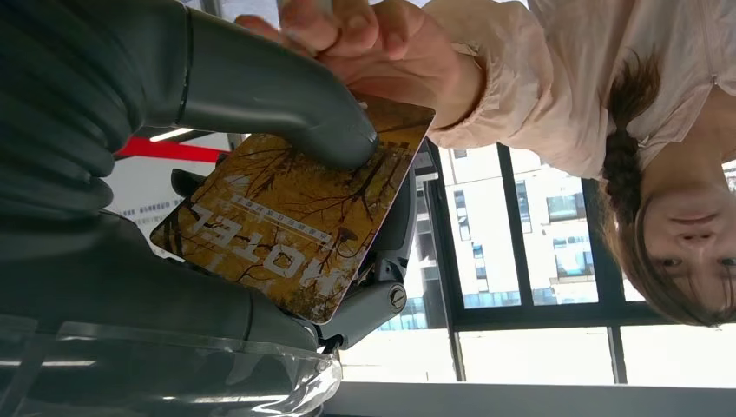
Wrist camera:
Report the depth value at the spot at (701, 121). I need it in metres.
Around 0.54 m.

The spot at (441, 287) — depth? I need it in metres.
Estimated at 3.45 m.

the depth at the spot at (714, 69)? I need it in metres.
Roughly 0.52 m.

Does the gap between the lens and the spot at (467, 238) exceed 5 m? Answer yes or no.
No.

What is the depth value of the spot at (569, 214)? I need it in metres.
That's 3.10 m.

Depth to the spot at (629, 320), please. I need it in metres.
It's 2.94 m away.

